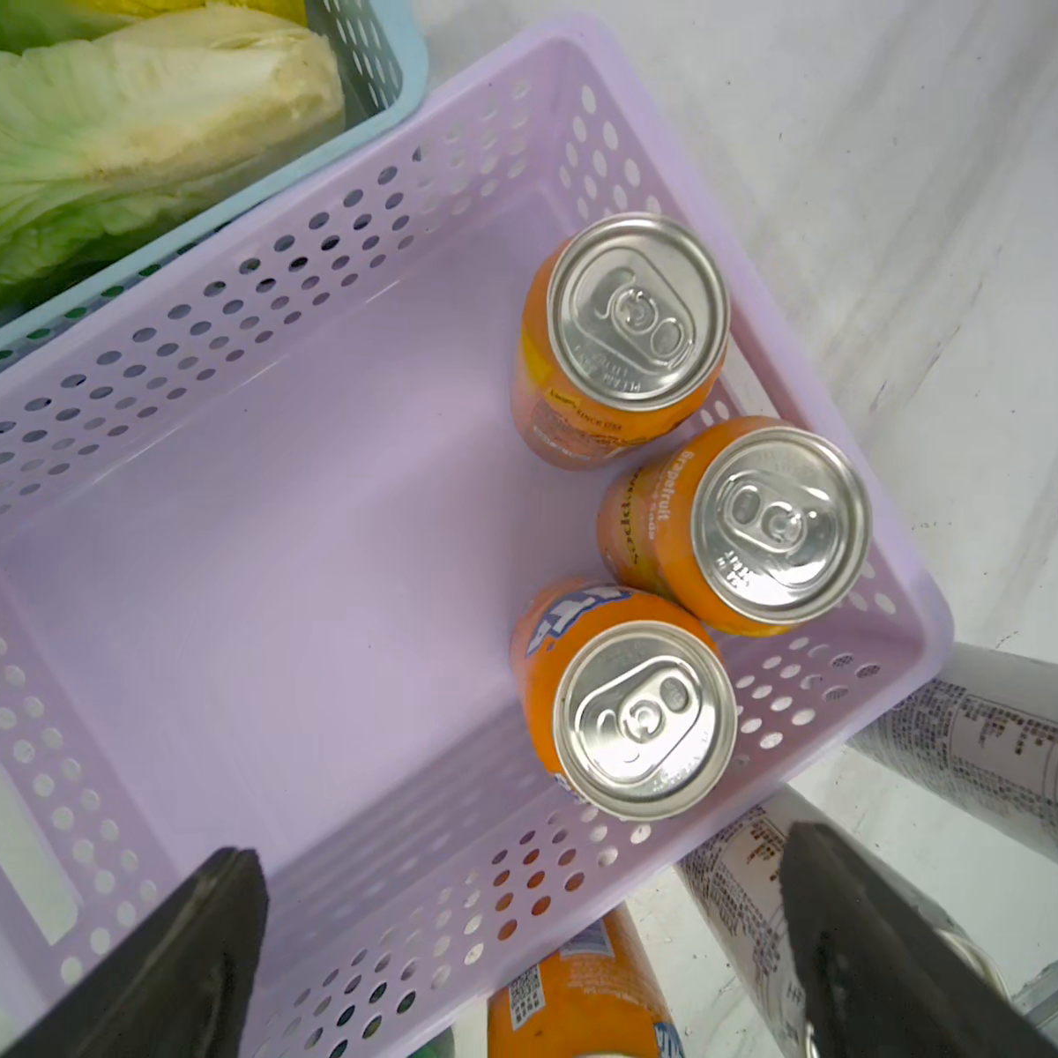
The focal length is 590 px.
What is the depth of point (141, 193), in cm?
20.2
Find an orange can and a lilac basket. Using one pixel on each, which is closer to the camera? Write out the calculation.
Orange can: pixel (627, 306), depth ≈ 17.3 cm
Lilac basket: pixel (156, 604), depth ≈ 27.1 cm
Depths: 17.3 < 27.1
Closer to the camera: orange can
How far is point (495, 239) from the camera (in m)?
0.271
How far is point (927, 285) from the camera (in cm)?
28.3
